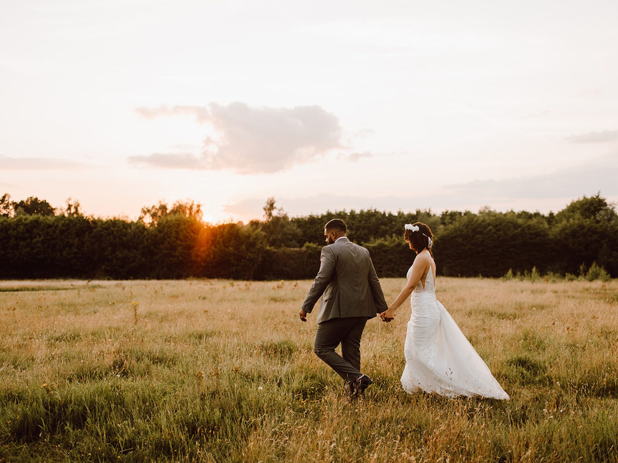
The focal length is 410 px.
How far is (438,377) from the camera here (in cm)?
532

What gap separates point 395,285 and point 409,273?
17.4 meters

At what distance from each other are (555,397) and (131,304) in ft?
31.3

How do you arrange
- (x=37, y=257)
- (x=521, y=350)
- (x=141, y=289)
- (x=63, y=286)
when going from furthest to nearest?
(x=37, y=257) > (x=63, y=286) > (x=141, y=289) > (x=521, y=350)

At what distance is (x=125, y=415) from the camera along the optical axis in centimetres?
471

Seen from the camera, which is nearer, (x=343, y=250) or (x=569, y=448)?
(x=569, y=448)

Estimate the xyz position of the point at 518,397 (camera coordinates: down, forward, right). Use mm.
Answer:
(2232, 5396, 2813)

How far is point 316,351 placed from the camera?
5.33m

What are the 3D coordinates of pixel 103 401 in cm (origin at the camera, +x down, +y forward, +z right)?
(206, 497, -248)

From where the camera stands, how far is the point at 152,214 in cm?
7273

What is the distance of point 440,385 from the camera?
17.5 ft

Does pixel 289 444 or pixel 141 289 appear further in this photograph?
pixel 141 289

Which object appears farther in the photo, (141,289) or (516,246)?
(516,246)

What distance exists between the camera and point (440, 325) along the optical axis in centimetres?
561

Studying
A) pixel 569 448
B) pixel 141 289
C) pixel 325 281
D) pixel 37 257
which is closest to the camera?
pixel 569 448

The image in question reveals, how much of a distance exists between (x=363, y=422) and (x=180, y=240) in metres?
34.9

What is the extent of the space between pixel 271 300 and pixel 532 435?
39.4 feet

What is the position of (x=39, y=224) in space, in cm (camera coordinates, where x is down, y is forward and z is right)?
(-59, 3488, -2268)

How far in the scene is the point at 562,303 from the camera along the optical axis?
13345 millimetres

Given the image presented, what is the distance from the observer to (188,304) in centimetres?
1384

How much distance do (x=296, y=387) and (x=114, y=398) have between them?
2294mm

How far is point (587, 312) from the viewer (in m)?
11.1

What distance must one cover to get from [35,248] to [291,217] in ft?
116
